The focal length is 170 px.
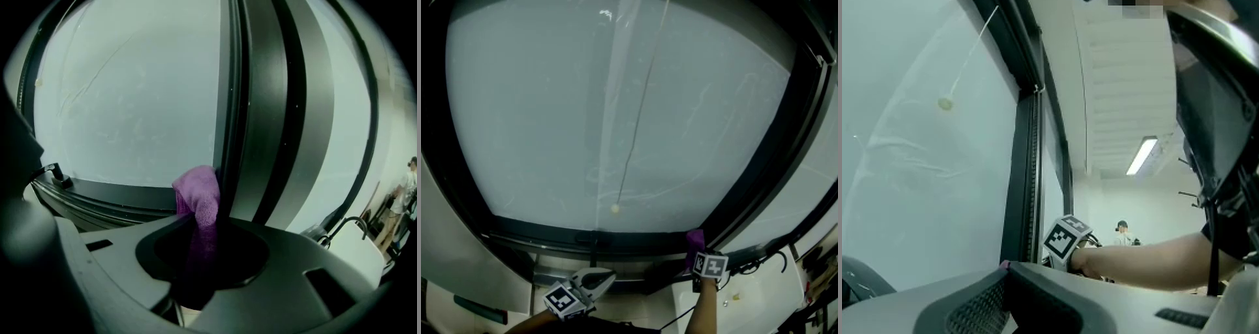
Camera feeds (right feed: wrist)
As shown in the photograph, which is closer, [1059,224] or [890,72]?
[890,72]

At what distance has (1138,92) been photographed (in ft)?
6.767

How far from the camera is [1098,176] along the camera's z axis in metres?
3.291

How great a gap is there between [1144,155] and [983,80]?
8.679 ft

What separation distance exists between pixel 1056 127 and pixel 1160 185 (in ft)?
8.307

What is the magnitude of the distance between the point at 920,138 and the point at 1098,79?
6.805 feet

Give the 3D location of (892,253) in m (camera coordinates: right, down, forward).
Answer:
(-0.183, 0.102, 0.122)

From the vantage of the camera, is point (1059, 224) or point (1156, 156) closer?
point (1059, 224)

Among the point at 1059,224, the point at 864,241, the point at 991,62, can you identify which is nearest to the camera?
the point at 864,241

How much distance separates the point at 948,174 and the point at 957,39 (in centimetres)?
32.4

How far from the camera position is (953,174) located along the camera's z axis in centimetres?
26.6

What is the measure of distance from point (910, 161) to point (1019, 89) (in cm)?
65.1

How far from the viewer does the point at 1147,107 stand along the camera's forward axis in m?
2.280

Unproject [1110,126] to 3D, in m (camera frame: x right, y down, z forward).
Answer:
(0.910, -0.605, 2.552)

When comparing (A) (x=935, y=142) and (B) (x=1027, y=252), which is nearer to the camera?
(A) (x=935, y=142)

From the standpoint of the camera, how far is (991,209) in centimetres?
38.7

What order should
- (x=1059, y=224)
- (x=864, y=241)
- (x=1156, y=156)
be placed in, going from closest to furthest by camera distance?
(x=864, y=241), (x=1059, y=224), (x=1156, y=156)

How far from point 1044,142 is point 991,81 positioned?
27.6 centimetres

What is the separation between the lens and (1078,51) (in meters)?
1.527

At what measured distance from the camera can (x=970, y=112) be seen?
0.342 m

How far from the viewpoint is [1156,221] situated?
9.762ft

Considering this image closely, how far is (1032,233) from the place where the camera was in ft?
1.408

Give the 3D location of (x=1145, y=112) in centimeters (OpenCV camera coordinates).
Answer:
(138.3, -78.5, 234.1)
